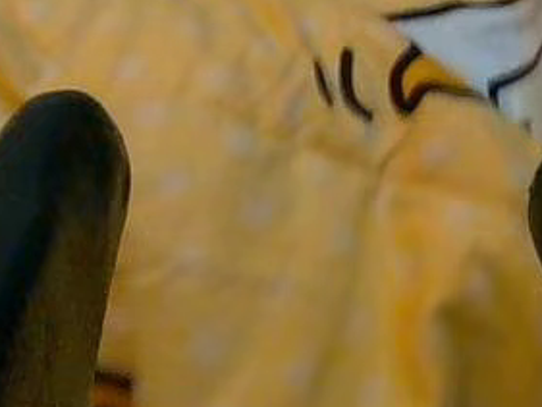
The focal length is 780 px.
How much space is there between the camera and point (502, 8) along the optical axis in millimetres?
339

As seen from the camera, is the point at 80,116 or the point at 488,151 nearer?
the point at 80,116

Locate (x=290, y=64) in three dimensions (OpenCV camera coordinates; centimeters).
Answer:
(0.7, -4.9, 27.1)

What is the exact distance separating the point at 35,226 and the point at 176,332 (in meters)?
0.177

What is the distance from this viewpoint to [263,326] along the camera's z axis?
248 millimetres

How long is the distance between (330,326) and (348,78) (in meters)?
0.085

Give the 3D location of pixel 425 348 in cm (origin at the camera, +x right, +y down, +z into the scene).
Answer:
(4.9, 4.5, 25.8)

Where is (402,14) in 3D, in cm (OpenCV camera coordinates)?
(5.7, -8.2, 33.3)

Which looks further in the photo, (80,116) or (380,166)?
(380,166)

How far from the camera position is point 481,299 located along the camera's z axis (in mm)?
260

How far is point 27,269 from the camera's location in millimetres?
67

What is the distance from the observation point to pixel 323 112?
0.266 metres

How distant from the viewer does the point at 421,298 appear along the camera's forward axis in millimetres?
258

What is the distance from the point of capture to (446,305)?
25.8 cm

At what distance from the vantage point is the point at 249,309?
0.810 ft

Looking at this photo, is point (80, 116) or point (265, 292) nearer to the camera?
point (80, 116)

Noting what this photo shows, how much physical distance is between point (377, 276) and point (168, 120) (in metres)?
0.084

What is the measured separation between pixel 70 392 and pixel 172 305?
0.166m

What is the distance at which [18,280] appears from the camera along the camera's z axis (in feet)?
0.216

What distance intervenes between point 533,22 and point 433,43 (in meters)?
0.048
